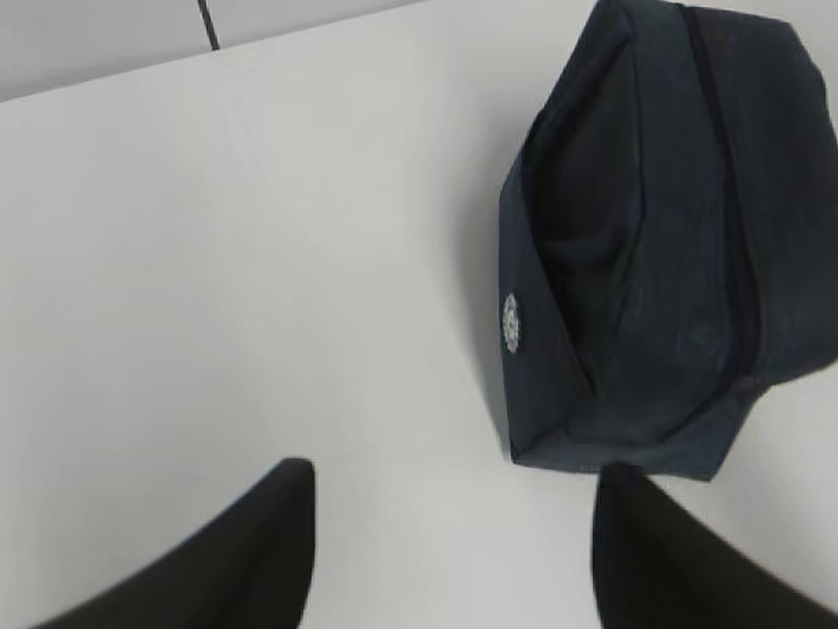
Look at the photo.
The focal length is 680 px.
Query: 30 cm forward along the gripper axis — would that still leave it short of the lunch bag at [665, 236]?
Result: no
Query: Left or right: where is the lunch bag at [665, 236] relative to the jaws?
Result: right
